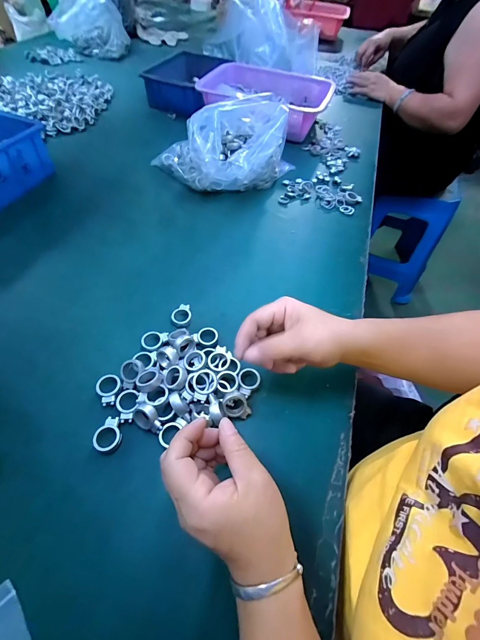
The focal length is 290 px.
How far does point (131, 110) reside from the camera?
0.781 meters

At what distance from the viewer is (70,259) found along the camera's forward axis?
17.91 inches

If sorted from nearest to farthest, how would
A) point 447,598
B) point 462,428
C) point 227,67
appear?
point 447,598, point 462,428, point 227,67

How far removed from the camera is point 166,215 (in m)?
0.530

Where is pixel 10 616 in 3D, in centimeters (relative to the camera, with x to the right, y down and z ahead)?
(-17.4, 22.5, 22.1)

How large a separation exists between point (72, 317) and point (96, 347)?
64 millimetres

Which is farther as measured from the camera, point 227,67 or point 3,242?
point 227,67

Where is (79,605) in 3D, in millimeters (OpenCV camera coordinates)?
(-129, 229, 234)

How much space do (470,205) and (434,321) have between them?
81.42 inches

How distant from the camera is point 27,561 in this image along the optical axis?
0.792 ft

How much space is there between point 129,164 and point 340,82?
0.766 metres

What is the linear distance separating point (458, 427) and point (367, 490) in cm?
10.6

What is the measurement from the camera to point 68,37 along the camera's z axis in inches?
37.83

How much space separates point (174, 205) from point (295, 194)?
0.238m

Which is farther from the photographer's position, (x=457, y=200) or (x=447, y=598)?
(x=457, y=200)

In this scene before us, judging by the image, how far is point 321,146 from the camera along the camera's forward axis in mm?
689

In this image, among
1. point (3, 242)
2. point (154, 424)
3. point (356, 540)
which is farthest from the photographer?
point (3, 242)

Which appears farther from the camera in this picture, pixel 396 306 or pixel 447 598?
pixel 396 306

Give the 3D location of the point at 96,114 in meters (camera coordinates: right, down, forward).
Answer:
(-0.359, -0.514, 0.731)

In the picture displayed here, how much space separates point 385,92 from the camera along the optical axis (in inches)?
33.30

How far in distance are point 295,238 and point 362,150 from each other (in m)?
0.354

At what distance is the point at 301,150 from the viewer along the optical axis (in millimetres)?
692

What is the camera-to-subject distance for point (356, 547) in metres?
0.241
